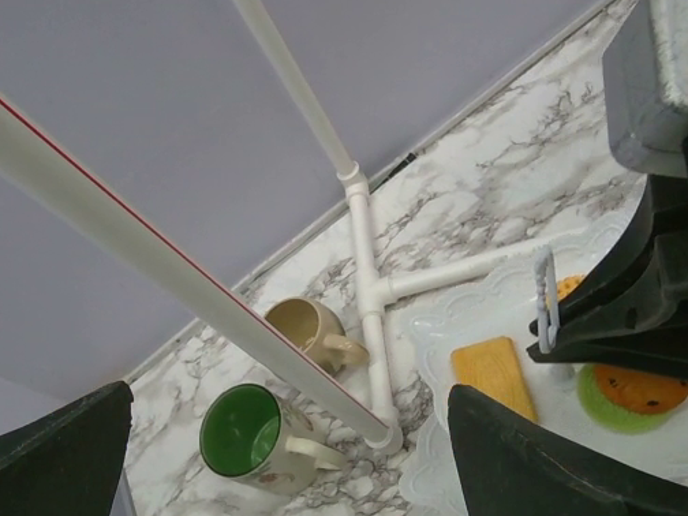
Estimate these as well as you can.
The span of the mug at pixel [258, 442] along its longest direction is 0.140 meters.
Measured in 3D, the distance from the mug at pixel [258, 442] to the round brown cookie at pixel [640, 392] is 0.439 meters.
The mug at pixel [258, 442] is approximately 0.093 meters in width.
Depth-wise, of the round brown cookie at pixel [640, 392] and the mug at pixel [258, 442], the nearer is the round brown cookie.
